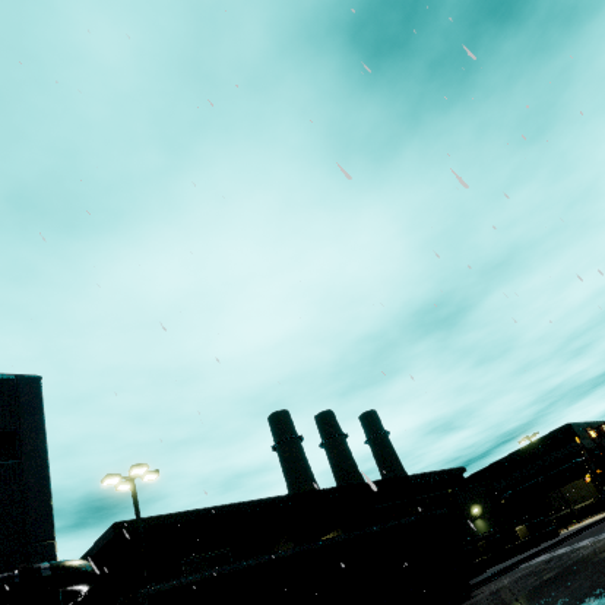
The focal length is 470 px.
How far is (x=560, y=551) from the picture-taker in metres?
24.1

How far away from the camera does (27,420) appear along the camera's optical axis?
20.1 metres

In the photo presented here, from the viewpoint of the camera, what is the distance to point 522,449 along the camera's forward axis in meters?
59.5

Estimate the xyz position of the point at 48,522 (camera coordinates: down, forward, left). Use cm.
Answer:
(870, 1785, 986)

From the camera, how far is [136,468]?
2038 centimetres

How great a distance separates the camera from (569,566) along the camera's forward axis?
1602 centimetres

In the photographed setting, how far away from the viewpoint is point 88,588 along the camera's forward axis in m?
17.2

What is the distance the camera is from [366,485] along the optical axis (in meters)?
42.6

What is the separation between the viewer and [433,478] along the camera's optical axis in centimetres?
5012

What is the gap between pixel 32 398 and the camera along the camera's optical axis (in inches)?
824
